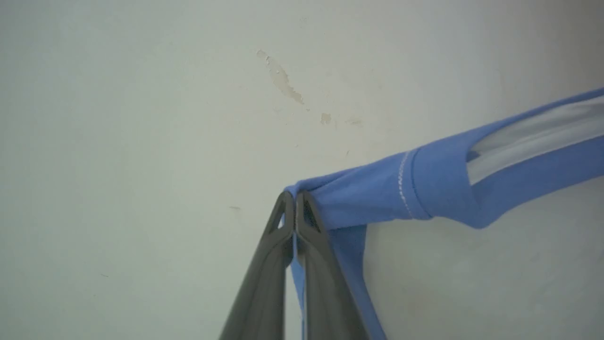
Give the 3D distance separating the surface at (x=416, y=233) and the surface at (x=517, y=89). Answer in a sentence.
The real-world distance between the surface at (x=416, y=233) and the surface at (x=517, y=89) is approximately 303 mm.
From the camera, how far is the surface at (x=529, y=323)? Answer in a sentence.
Along the camera's viewing axis, the surface at (x=529, y=323) is 459 mm out.
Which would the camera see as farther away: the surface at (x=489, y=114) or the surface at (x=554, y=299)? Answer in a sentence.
Of the surface at (x=489, y=114) and the surface at (x=554, y=299), the camera is farther from the surface at (x=554, y=299).
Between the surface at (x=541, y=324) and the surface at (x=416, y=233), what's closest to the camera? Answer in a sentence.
Weighing the surface at (x=541, y=324) against the surface at (x=416, y=233) for camera distance, the nearer is the surface at (x=416, y=233).
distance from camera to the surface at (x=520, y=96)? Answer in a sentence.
Judging by eye, the surface at (x=520, y=96) is 378 mm from the camera.
